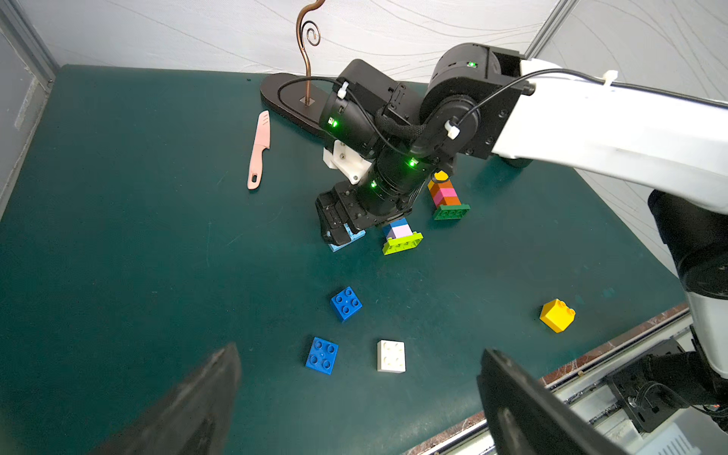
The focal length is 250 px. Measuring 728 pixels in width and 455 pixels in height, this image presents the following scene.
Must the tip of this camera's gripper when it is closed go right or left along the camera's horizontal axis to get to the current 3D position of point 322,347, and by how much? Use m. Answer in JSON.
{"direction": "left", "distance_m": 0.046}

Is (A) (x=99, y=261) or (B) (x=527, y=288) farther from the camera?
(B) (x=527, y=288)

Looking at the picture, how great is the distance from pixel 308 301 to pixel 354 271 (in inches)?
3.17

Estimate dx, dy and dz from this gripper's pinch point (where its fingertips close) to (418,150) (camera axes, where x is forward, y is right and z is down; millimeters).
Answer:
(139, 54, -111)

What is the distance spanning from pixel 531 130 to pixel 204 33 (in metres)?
0.62

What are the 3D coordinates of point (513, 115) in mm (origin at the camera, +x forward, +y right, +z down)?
(210, 127, -82)

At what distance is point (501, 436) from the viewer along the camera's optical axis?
0.274 ft

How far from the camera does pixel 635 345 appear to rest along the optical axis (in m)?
0.43

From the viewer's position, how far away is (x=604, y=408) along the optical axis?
0.37 m

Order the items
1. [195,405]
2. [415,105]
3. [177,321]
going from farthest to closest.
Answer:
[177,321] > [415,105] > [195,405]

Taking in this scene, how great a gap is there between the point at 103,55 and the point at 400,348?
2.406ft

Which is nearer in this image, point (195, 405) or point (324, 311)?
point (195, 405)

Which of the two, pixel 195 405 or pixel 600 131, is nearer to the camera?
pixel 195 405

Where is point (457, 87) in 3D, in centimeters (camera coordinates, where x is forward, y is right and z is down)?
(20.6, 7.9, -10.2)

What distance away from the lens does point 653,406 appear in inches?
14.52

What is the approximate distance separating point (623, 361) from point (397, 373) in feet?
1.26

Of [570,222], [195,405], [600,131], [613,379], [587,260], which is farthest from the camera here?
[570,222]

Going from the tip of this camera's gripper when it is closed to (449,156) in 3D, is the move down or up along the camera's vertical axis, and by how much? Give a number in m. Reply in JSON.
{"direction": "up", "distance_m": 0.106}

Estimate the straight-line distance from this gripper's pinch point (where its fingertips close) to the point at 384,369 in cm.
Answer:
25.3

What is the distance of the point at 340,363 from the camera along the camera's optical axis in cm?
32.3

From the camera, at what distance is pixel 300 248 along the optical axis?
39.1 centimetres

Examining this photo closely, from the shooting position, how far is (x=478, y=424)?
32.1 cm

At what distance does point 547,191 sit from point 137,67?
936 mm

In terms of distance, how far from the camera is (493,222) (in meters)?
0.51

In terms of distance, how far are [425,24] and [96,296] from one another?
792mm

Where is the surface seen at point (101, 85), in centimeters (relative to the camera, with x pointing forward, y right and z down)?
(47.1, -48.0, -23.5)

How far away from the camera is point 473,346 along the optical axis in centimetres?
37.0
